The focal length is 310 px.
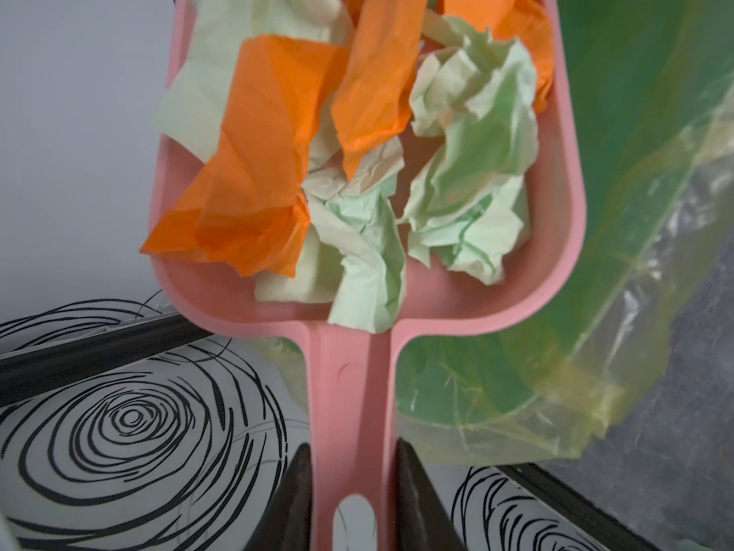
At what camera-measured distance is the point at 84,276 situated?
32.6 centimetres

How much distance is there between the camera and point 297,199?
8.7cm

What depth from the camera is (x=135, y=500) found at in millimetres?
250

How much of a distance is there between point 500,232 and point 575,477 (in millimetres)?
372

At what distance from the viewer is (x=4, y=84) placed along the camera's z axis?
229mm

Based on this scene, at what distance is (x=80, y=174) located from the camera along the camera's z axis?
288 mm

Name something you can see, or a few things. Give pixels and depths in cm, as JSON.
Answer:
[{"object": "pink dustpan", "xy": [558, 267], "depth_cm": 8.9}]

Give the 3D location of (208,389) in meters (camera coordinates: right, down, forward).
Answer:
(-0.197, 0.131, 0.371)

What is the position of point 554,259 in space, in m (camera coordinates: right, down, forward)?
(0.055, -0.004, 0.092)

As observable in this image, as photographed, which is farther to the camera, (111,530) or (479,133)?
(111,530)

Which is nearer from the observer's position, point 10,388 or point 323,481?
point 323,481

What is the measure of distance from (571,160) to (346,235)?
0.071m

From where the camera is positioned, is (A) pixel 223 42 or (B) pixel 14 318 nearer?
(A) pixel 223 42

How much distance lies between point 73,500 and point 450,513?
35.8 cm

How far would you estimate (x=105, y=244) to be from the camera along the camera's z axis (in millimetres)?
330

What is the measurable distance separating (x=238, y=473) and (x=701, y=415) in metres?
0.435

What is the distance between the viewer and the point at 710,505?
0.290 m

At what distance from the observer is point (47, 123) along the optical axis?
25.6cm
